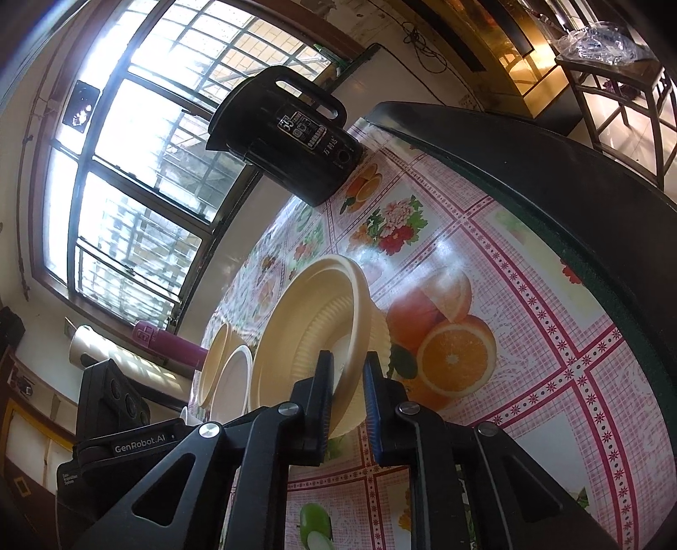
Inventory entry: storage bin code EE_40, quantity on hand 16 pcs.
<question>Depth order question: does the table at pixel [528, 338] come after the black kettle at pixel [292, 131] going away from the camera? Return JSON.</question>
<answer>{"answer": false}</answer>
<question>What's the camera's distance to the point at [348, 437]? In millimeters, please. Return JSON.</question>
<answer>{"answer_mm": 157}</answer>
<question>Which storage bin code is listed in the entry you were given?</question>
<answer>EE_40</answer>
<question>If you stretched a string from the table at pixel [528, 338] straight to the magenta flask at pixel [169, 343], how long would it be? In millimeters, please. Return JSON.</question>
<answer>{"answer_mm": 684}</answer>
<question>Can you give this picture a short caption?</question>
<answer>Gripper at a bowl on a patterned tablecloth</answer>
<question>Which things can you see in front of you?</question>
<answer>I can see bowls, a black kettle, a magenta flask, a patterned tablecloth, a window with bars and my gripper.</answer>
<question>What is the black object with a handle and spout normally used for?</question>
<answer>Holding and pouring liquids</answer>
